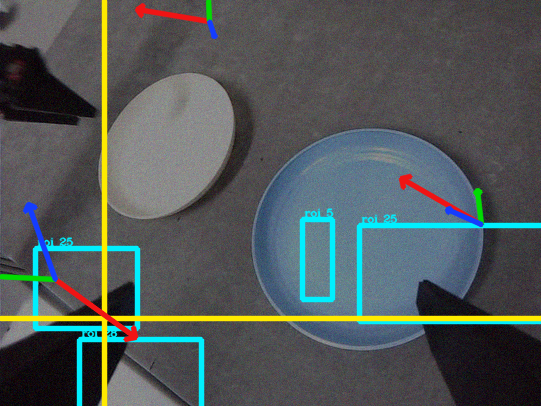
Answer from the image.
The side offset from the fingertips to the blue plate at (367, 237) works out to 8.2 cm right.
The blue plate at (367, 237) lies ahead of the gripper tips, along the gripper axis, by 20.9 cm.
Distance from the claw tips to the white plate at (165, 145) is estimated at 41.9 cm.
